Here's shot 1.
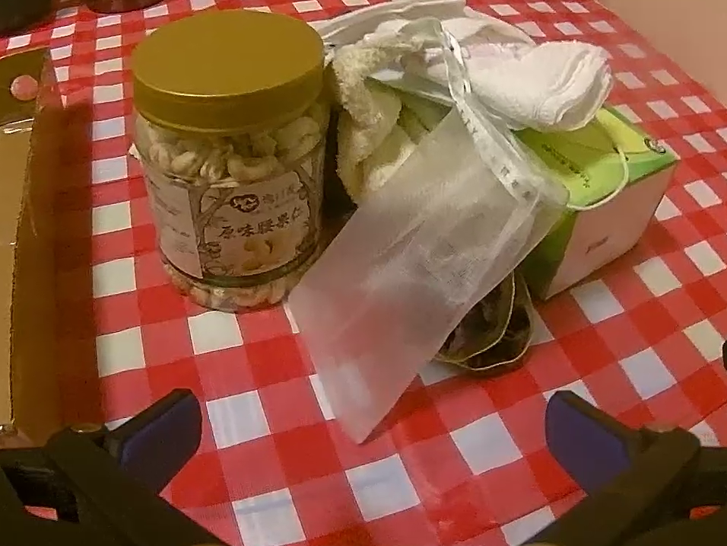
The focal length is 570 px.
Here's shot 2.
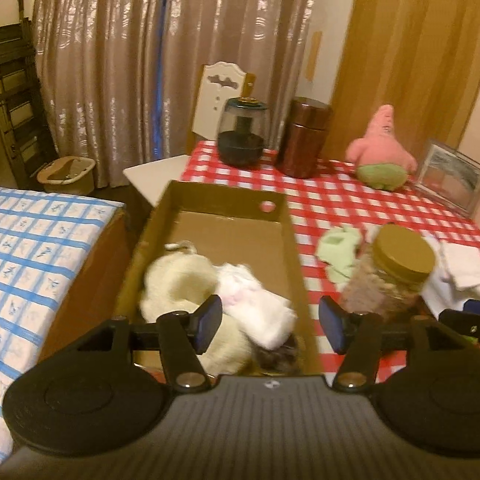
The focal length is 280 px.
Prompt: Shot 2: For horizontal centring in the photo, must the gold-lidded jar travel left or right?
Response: left

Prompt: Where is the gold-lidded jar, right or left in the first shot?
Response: left

